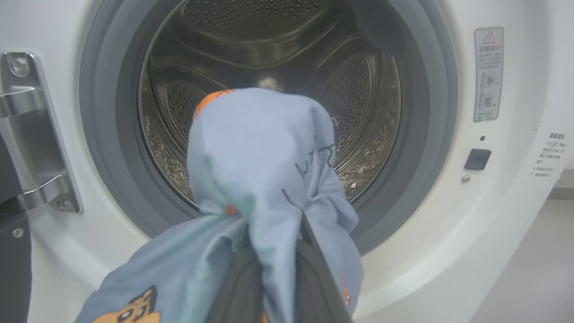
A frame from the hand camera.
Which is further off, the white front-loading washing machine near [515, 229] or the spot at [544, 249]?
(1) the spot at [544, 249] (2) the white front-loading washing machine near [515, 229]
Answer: (1)
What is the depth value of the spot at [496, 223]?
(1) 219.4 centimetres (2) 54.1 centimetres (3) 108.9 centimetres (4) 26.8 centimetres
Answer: (4)
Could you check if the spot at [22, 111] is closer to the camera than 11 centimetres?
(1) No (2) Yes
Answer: (1)
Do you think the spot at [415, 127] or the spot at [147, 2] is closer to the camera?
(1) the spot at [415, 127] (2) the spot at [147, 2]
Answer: (2)
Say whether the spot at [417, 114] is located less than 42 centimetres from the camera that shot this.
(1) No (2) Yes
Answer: (2)
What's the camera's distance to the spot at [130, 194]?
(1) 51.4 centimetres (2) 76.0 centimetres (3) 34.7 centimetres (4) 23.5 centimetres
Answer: (4)
